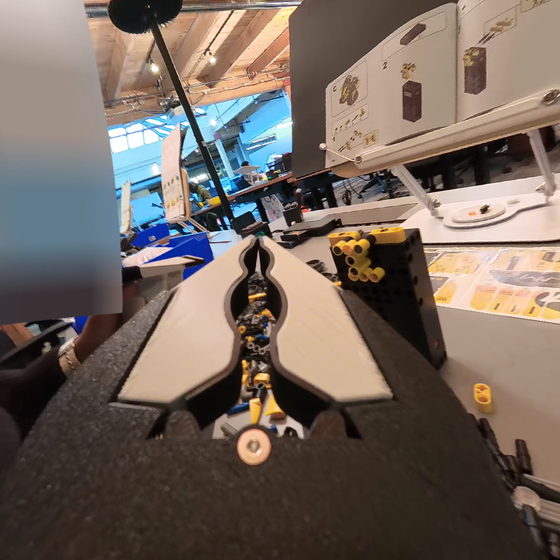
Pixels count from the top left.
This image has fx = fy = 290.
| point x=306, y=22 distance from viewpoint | 45.8 cm |
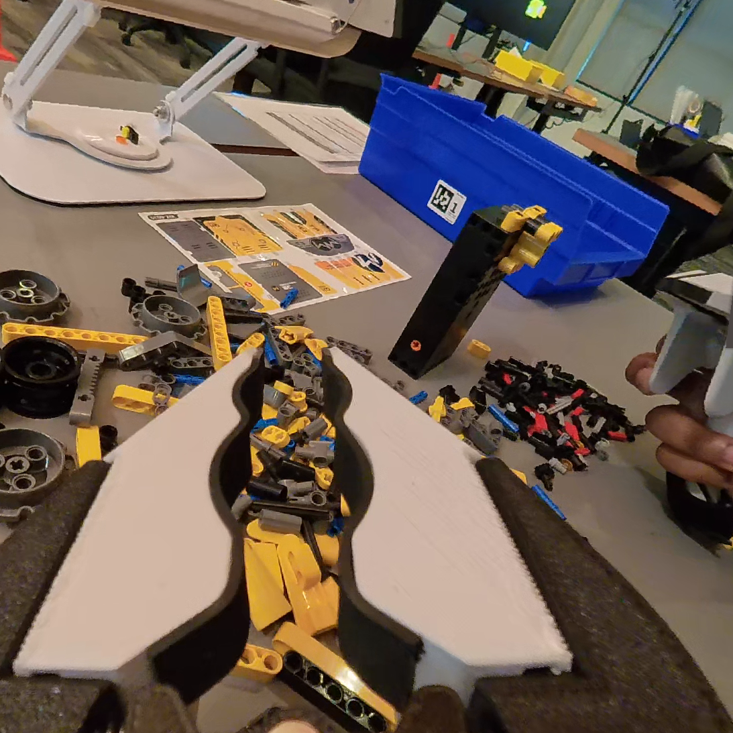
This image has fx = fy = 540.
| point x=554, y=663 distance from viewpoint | 6.5 cm |
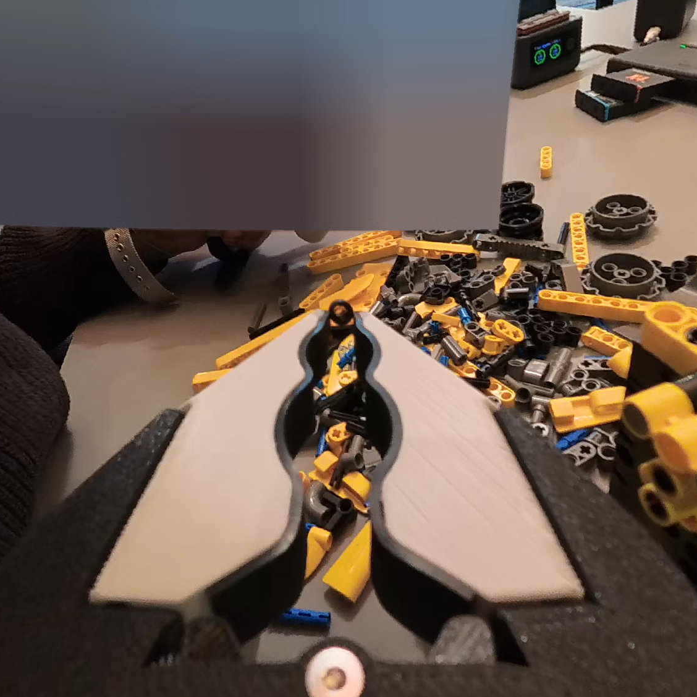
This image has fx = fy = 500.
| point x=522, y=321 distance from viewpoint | 26.5 cm |
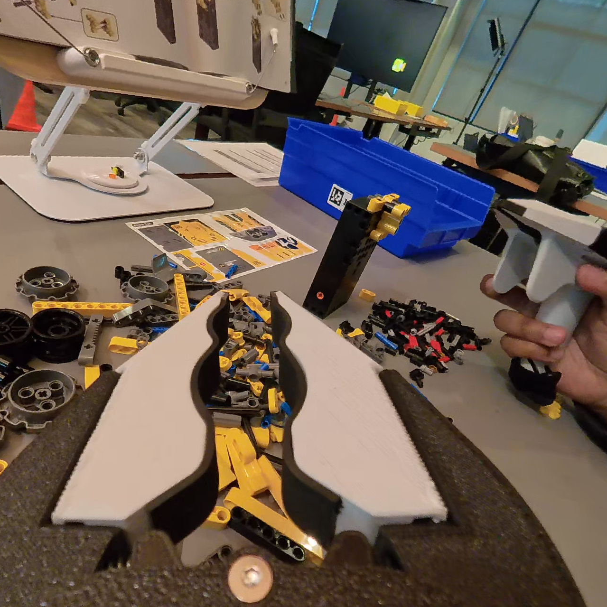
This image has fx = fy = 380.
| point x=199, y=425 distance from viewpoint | 7.6 cm |
